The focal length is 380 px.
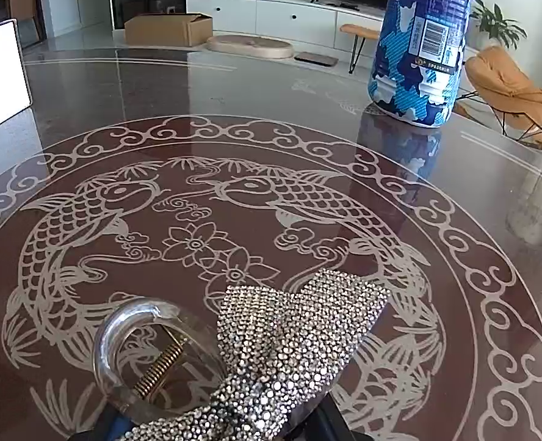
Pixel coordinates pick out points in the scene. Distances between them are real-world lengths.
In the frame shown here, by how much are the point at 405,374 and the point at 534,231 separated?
0.19 meters

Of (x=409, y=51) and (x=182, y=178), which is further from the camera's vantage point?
(x=409, y=51)

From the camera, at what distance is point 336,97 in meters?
0.37

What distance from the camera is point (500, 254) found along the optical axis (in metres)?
0.20

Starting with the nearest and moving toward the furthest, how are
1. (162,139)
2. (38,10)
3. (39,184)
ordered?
1. (39,184)
2. (162,139)
3. (38,10)

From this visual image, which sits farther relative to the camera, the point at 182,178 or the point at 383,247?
the point at 182,178

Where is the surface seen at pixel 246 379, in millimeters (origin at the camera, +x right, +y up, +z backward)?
(-5, -32, -71)

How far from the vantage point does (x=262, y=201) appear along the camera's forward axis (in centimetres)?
21.1

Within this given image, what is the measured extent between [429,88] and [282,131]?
147 mm

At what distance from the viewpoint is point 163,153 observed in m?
0.25

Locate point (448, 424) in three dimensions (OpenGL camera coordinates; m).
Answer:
(0.072, -0.073, -0.118)

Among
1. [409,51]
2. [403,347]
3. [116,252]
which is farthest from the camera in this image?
[409,51]

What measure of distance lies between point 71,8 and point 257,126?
4857 mm

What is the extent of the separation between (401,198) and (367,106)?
0.16m

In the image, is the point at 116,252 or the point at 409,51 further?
the point at 409,51

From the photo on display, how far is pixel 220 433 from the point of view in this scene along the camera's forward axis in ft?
0.22

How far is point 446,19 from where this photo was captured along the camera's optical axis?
0.883 feet

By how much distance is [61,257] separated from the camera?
163 millimetres

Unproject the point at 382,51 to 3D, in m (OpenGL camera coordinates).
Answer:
(0.107, 0.164, -0.321)

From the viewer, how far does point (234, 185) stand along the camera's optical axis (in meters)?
0.22

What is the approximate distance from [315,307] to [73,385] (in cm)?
9.5

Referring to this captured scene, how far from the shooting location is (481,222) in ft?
0.75

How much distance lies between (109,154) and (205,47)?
269.4 cm
